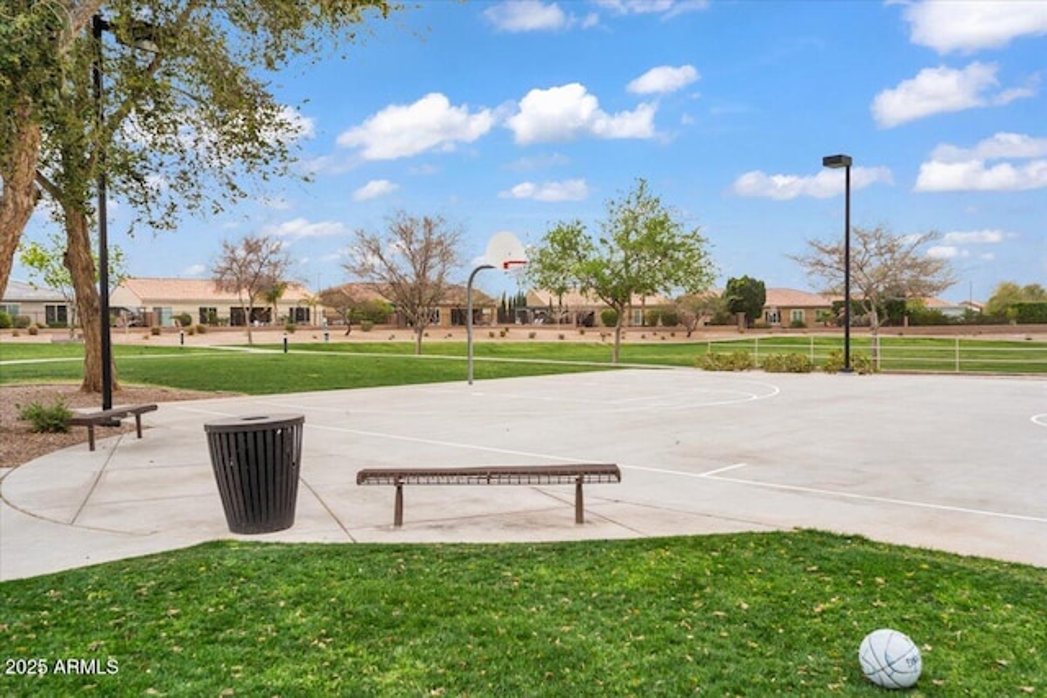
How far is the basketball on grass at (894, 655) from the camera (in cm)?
389.5
